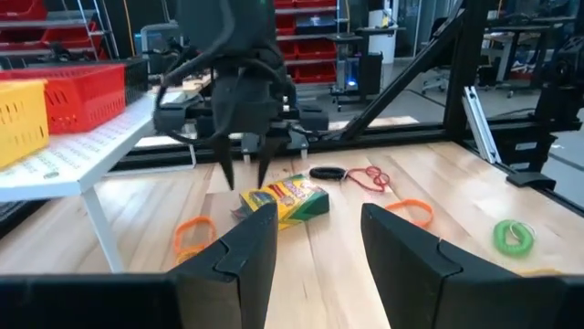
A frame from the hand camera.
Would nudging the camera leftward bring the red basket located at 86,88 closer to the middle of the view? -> yes
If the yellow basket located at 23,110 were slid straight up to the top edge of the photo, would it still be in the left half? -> yes
